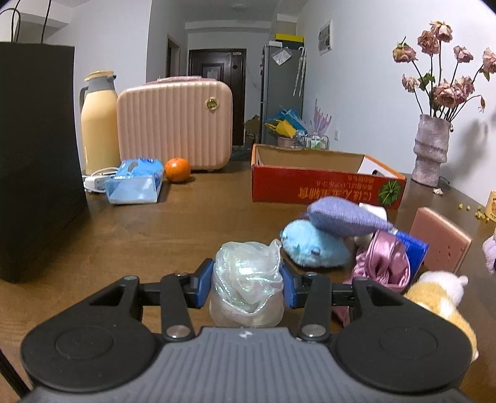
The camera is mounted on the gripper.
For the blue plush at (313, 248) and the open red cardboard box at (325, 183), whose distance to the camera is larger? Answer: The open red cardboard box is more distant.
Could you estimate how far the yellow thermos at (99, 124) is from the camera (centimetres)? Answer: Depth: 51.5 centimetres.
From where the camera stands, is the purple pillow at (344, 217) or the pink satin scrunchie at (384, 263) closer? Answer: the pink satin scrunchie
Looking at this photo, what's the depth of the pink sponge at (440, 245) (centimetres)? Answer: 22.8 centimetres.
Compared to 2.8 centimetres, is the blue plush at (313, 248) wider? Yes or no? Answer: yes
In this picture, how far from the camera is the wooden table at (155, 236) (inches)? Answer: 12.5 inches or so.
